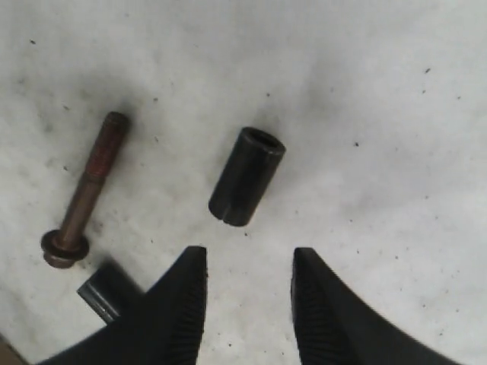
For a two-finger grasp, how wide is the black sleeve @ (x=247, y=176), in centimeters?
The physical width of the black sleeve @ (x=247, y=176) comes out to 1.7 cm.
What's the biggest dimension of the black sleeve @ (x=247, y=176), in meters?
The true length of the black sleeve @ (x=247, y=176), not its pixel size, is 0.037 m.
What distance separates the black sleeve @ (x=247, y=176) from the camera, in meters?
Seen from the camera, the black sleeve @ (x=247, y=176) lies at a depth of 0.135 m.
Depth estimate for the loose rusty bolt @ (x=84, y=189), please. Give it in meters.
The distance between the lens and the loose rusty bolt @ (x=84, y=189) is 0.160 m.
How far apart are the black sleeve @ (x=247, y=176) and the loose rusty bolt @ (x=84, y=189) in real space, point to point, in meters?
Straight-line distance, the black sleeve @ (x=247, y=176) to the loose rusty bolt @ (x=84, y=189): 0.074 m.
